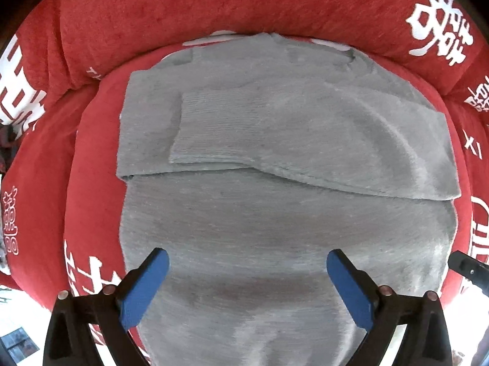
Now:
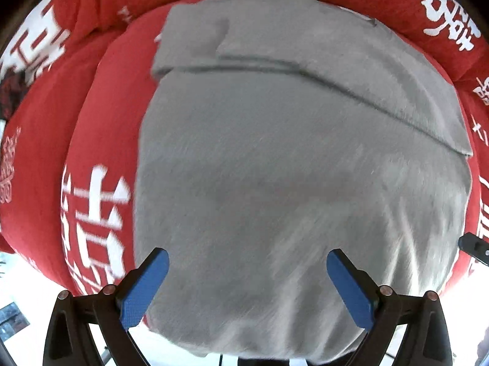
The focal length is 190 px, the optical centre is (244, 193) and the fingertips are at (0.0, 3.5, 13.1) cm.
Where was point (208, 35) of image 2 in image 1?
[164, 125]
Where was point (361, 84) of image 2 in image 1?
[326, 167]
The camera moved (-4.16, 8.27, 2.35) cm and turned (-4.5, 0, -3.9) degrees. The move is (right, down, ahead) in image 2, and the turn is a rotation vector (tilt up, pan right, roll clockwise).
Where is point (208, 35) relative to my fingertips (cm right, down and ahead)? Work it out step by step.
Same point in image 1: (164, 125)
Lens distortion: too large to triangulate
Depth by eye ≈ 14.8 cm
Right of the camera ≈ -3.9 cm
Down from the camera ≈ -16.8 cm
From the fingertips = (right, down, depth) - fingertips = (-3.9, -16.8, 14.8) - (0.0, 3.5, 13.1) = (-3.9, -20.3, 1.7) cm
Between the fingers? no
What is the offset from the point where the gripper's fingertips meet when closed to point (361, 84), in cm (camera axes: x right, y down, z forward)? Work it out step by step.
Same point in image 1: (326, 167)
Lens distortion: too large to triangulate
Depth by eye ≈ 14.9 cm
Right of the camera ≈ 12.4 cm
Down from the camera ≈ -11.6 cm
From the fingertips = (right, down, depth) - fingertips = (12.4, -11.6, 14.9) - (0.0, 3.5, 13.1) = (12.4, -15.1, 1.8) cm
Between the fingers? no
